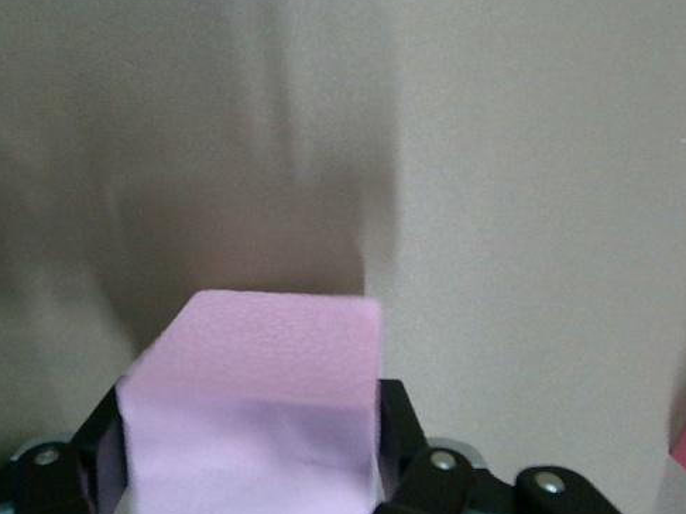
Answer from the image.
From the end effector fingertips to the pink block located at [256, 411] it is 46 mm.
